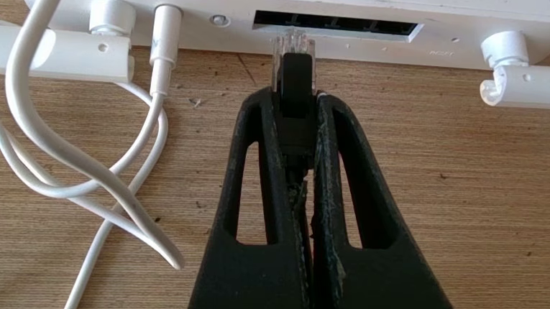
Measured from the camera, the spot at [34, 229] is 13.7 cm away.
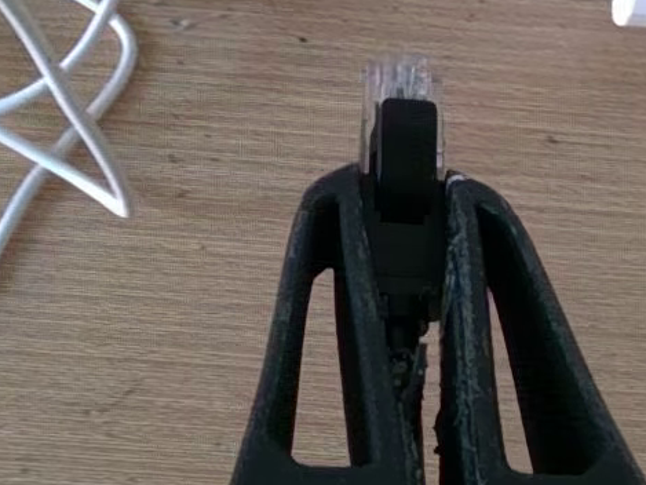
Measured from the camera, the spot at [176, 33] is 20.6 cm away.
